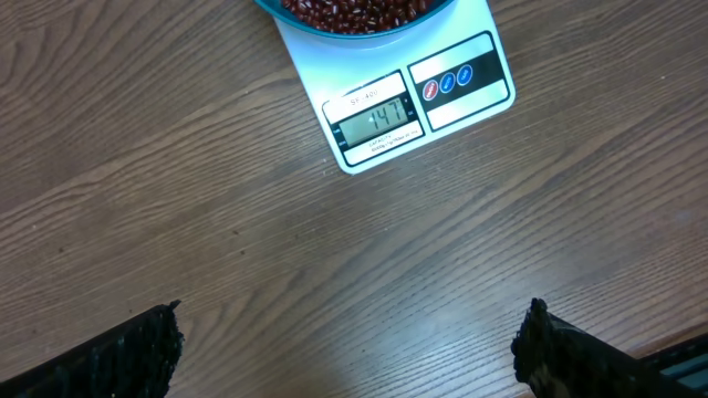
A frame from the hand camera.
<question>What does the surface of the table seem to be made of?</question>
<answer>It seems to be made of wood, or something with a wood-grain look.</answer>
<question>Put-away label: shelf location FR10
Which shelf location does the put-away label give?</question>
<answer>The label gives shelf location FR10.</answer>
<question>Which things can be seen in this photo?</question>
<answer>A digital scale, a blue bowl of dark red beans, a brown tabletop, two black gripper fingers and part of a dark object at the lower right edge are in view.</answer>
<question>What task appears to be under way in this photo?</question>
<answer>Something seems to be getting weighed.</answer>
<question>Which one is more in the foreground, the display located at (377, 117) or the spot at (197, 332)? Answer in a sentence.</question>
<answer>Comparing how far the display located at (377, 117) and the spot at (197, 332) are from the camera, the nearer is the display located at (377, 117).</answer>
